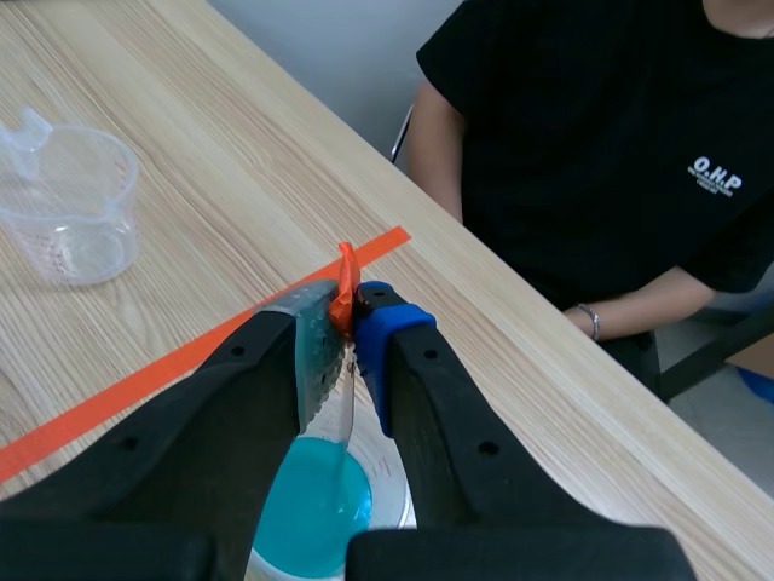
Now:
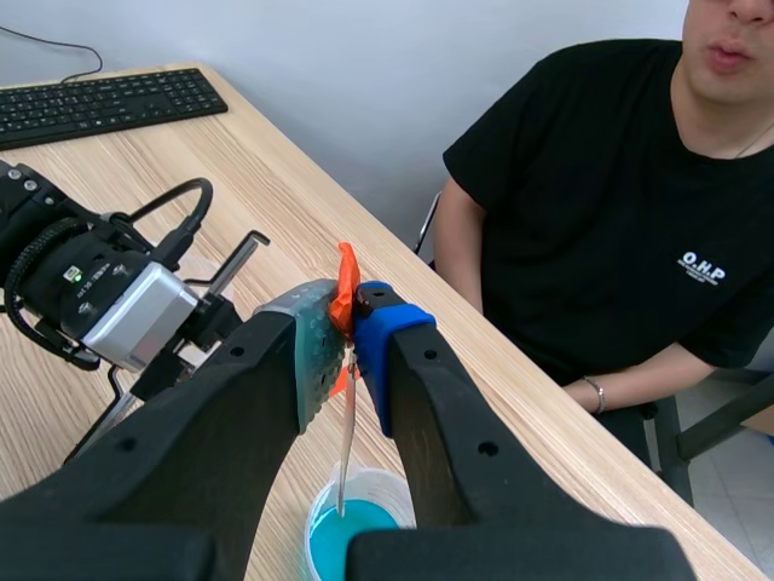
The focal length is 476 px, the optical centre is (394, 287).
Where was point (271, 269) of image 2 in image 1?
[205, 166]
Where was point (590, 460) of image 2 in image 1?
[592, 389]
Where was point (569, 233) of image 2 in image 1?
[564, 136]
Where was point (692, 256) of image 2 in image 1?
[705, 161]
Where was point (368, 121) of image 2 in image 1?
[331, 19]
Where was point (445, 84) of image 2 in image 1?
out of view
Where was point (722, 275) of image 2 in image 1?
[738, 184]
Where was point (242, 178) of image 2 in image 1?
[174, 66]
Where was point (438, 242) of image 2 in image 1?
[413, 153]
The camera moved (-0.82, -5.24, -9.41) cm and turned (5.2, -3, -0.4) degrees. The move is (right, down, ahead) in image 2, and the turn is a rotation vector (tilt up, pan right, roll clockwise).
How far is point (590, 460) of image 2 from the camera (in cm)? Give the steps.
In image 1: (592, 389)
Lens distortion: small
With the camera's turn undone = (592, 389) rotated by (-5.2, 3, 0.4) degrees = (626, 440)
Parallax in x = 626 - 590 = 36 px
Pixels from centre = 626 - 394 = 232 px
Depth = (focal length * move right - pixels from centre * move ahead) / parallax = (476 * (-0.82) - 232 * (-9.41)) / 36 = (-390.32 - (-2183.12)) / 36 = 1792.8 / 36 = 49.8 cm
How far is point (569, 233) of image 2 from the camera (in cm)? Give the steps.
In image 1: (564, 136)
Lens distortion: small
With the camera's turn undone = (564, 136) rotated by (-5.2, 3, 0.4) degrees = (589, 181)
Parallax in y = 181 - 233 = -52 px
Pixels from centre = 181 - 287 = -106 px
Depth = (focal length * move down - pixels from centre * move ahead) / parallax = (476 * (-5.24) - (-106) * (-9.41)) / (-52) = (-2494.24 - 997.46) / (-52) = -3491.7 / (-52) = 67.1 cm
